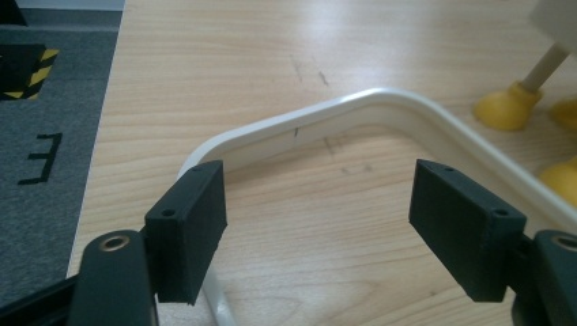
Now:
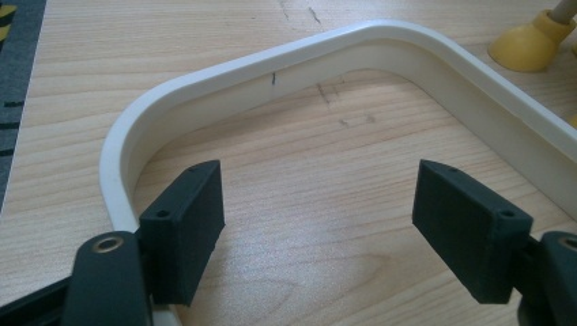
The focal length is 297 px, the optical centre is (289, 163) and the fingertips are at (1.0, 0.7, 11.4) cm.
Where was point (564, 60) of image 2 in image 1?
[539, 121]
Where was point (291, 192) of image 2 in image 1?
[300, 226]
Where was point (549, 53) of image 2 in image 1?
[522, 116]
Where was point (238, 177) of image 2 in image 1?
[257, 212]
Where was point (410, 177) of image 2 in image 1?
[399, 218]
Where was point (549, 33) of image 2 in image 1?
[520, 100]
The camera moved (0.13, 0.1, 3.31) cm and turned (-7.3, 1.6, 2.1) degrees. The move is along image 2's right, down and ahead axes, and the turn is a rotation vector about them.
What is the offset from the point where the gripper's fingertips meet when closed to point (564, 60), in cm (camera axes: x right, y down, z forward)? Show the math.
In image 1: (539, 121)
Lens distortion: small
Corrected for the turn = (539, 121) rotated by (7.3, -1.6, -2.1) degrees = (530, 74)
Disparity in x = 530 - 564 = -34 px
Pixels from centre = 530 - 289 = 241 px
Depth = (focal length × move right - pixels from centre × move ahead) / disparity = (297 × 0.13 - 241 × 3.31) / (-34) = (38.61 - 797.71) / (-34) = -759.1 / (-34) = 22.3 cm
Right of the camera ≈ 20.8 cm
Down from the camera ≈ -7.8 cm
Offset = (right, down, depth) - fingertips = (20.8, -7.8, 22.3) - (1.0, 0.7, 11.4) = (19.8, -8.5, 10.9) cm
Between the fingers? no
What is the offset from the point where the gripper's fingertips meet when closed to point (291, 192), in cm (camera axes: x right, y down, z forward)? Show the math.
In image 1: (300, 226)
Lens distortion: small
Corrected for the turn = (300, 226) rotated by (7.3, -1.6, -2.1) degrees = (293, 187)
Disparity in y = 187 - 192 = -5 px, too small to triangulate
Estimated depth ≈ 13.1 cm
Right of the camera = (x - centre x) × depth / focal length = (291 - 289) × 13.1 / 297 = 0.1 cm
Down from the camera = (y - centre y) × depth / focal length = (192 - 163) × 13.1 / 297 = 1.3 cm
Offset = (right, down, depth) - fingertips = (0.1, 1.3, 13.1) - (1.0, 0.7, 11.4) = (-0.9, 0.6, 1.7) cm
Between the fingers? no
